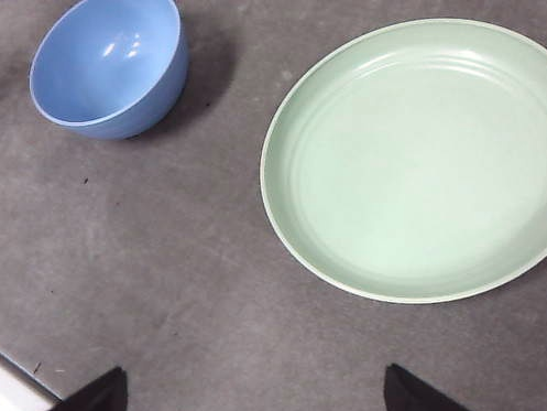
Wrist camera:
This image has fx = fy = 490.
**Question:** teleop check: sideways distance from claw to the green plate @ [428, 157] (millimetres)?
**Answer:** 115 right

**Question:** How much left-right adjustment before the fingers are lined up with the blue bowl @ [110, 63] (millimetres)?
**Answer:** 131 left

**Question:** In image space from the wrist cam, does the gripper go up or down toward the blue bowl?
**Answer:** up

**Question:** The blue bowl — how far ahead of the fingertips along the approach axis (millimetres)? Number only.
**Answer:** 381

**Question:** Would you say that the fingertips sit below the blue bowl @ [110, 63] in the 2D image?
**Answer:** yes

